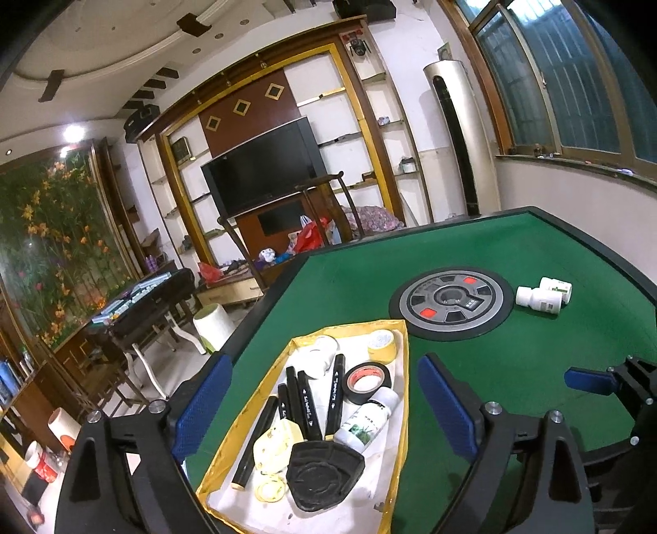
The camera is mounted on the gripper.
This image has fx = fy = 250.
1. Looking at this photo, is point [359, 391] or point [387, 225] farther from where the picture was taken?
point [387, 225]
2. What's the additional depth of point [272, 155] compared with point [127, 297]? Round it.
57 cm
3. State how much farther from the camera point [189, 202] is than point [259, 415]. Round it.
232 cm
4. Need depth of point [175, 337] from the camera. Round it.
238 cm
